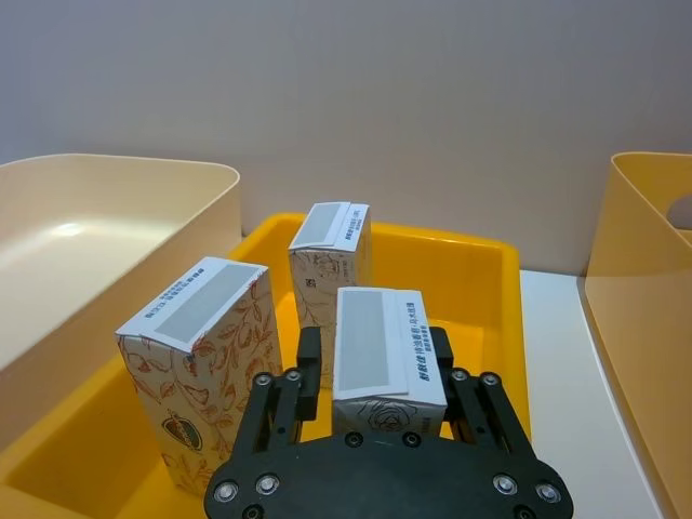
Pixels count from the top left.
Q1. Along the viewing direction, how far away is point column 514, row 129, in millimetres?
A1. ~340 millimetres

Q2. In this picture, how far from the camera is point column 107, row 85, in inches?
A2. ~16.1 inches

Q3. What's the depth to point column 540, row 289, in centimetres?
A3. ~37.0 centimetres

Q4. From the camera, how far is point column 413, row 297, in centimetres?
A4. ~16.6 centimetres

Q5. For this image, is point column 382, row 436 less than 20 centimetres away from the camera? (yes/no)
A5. yes

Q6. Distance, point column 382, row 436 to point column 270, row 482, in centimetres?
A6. ~3.3 centimetres

